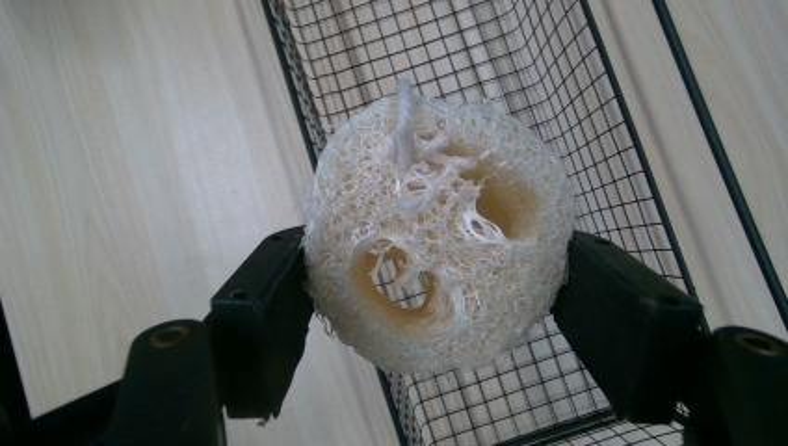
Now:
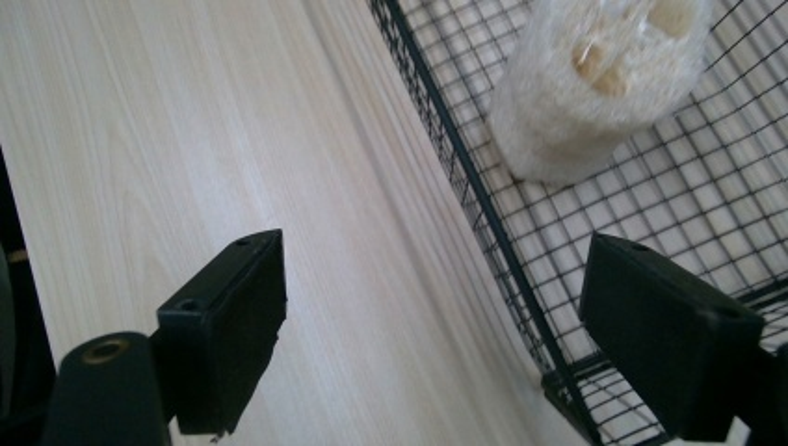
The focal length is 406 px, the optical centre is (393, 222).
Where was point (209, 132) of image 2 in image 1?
[178, 232]
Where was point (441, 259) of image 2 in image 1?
[369, 365]
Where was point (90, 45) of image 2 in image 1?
[68, 132]
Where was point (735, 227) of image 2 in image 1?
hidden
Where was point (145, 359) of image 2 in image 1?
on the gripper
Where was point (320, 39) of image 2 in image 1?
[283, 158]
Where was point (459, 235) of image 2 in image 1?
hidden
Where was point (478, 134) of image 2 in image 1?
hidden
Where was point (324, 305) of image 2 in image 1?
hidden
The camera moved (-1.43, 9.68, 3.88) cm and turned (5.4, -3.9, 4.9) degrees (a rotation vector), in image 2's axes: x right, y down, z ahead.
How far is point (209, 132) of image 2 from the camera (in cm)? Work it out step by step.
Same point in image 1: (178, 232)
Lens distortion: small
Without the rotation = (178, 232) rotated by (-5.4, 3.9, -4.9) degrees = (214, 286)
Shift in y = 286 - 132 = 154 px
Pixels from centre = 286 - 222 = 64 px
Depth = (focal length * move down - pixels from centre * move ahead) / shift = (406 * 9.68 - 64 * 3.88) / 154 = (3930.08 - 248.32) / 154 = 3681.76 / 154 = 23.9 cm
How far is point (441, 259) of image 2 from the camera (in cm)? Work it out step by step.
Same point in image 1: (369, 365)
Lens distortion: small
Without the rotation = (369, 365) rotated by (-5.4, 3.9, -4.9) degrees = (411, 410)
Shift in y = 410 - 259 = 151 px
Pixels from centre = 410 - 222 = 188 px
Depth = (focal length * move down - pixels from centre * move ahead) / shift = (406 * 9.68 - 188 * 3.88) / 151 = (3930.08 - 729.44) / 151 = 3200.64 / 151 = 21.2 cm
